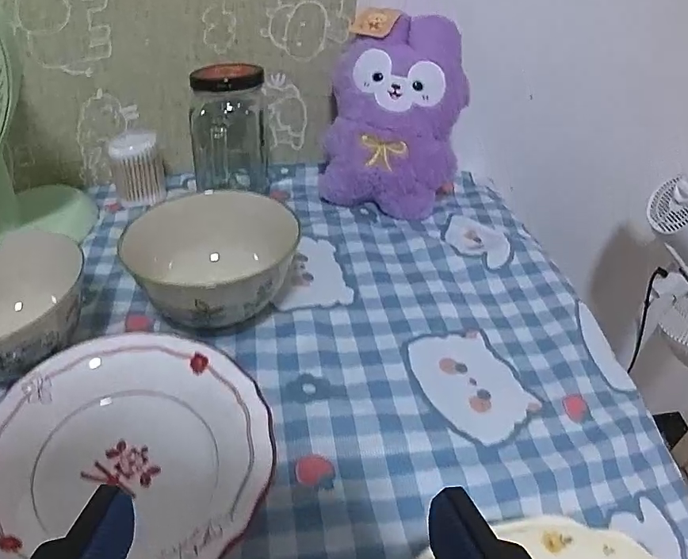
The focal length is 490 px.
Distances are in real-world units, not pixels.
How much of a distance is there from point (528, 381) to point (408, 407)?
97mm

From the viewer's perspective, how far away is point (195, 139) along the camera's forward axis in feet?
1.462

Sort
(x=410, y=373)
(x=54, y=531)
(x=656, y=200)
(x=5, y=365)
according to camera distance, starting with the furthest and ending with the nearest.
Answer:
(x=656, y=200), (x=410, y=373), (x=5, y=365), (x=54, y=531)

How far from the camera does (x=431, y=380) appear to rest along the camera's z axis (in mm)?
323

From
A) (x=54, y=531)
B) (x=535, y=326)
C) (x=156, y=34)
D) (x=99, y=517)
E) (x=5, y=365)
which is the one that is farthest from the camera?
(x=156, y=34)

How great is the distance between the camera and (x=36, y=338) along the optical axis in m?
0.251

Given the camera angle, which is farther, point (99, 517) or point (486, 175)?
point (486, 175)

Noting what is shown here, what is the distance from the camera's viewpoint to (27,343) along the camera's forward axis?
247mm

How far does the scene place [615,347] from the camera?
898mm

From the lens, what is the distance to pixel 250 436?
0.241m

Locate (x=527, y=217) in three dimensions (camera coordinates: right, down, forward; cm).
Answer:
(26.8, -9.7, 67.9)

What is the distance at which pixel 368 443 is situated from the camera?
277 millimetres

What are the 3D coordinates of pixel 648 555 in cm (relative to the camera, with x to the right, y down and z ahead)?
(16.3, 12.9, 18.5)

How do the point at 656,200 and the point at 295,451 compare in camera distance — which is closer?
the point at 295,451

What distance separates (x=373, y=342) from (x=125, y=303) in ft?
0.654

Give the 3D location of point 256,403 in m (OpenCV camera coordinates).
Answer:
(-0.047, 0.067, 0.256)

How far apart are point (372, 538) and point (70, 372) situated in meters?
0.210

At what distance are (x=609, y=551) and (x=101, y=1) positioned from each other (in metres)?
0.620

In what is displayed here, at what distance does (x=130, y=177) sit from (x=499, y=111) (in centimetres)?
44.3

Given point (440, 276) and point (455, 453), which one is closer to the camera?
point (455, 453)

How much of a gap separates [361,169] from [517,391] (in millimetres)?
260

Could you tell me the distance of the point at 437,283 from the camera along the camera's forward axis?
1.345ft

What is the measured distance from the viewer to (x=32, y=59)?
0.430 m
